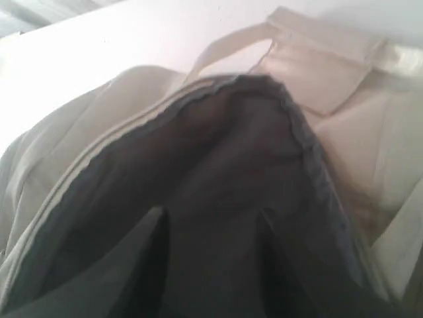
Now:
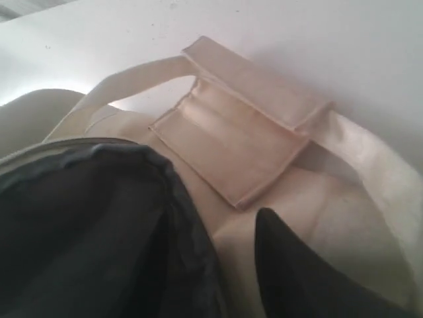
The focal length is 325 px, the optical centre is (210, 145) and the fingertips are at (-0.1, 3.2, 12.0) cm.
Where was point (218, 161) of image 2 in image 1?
[304, 90]
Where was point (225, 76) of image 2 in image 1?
[303, 31]
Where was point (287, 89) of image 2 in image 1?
[352, 34]
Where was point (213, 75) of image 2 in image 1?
[294, 31]
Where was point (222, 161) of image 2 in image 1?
[307, 90]
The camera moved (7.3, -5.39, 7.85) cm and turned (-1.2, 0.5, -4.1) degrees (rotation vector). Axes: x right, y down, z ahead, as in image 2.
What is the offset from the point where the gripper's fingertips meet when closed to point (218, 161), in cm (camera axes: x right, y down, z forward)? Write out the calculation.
In image 1: (304, 90)
Lens distortion: small
Without the rotation = (304, 90) rotated by (1.2, -0.5, 4.1) degrees = (305, 90)
Disparity in x = 305 - 218 = 87 px
Pixels from centre = 305 - 210 = 95 px
Depth = (focal length × move right - pixels from centre × move ahead) / disparity = (325 × 7.3 - 95 × 7.85) / 87 = (2372.5 - 745.75) / 87 = 1626.75 / 87 = 18.7 cm
Right of the camera = (x - centre x) × depth / focal length = (218 - 210) × 18.7 / 325 = 0.5 cm
Down from the camera = (y - centre y) × depth / focal length = (161 - 145) × 18.7 / 325 = 0.9 cm
Offset = (right, down, depth) - fingertips = (0.5, 0.9, 18.7) - (-0.1, 3.2, 12.0) = (0.6, -2.3, 6.7) cm
Between the fingers? no
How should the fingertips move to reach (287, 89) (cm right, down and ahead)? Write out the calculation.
In image 1: (352, 34)
Lens distortion: small
Without the rotation = (352, 34) rotated by (1.2, -0.5, 4.1) degrees = (357, 37)
Disparity in x = 357 - 287 = 70 px
Pixels from centre = 357 - 210 = 147 px
Depth = (focal length × move right - pixels from centre × move ahead) / disparity = (325 × 7.3 - 147 × 7.85) / 70 = (2372.5 - 1153.95) / 70 = 1218.55 / 70 = 17.4 cm
Right of the camera = (x - centre x) × depth / focal length = (287 - 210) × 17.4 / 325 = 4.1 cm
Down from the camera = (y - centre y) × depth / focal length = (89 - 145) × 17.4 / 325 = -3.0 cm
Offset = (right, down, depth) - fingertips = (4.1, -3.0, 17.4) - (-0.1, 3.2, 12.0) = (4.2, -6.2, 5.4) cm
Between the fingers? no
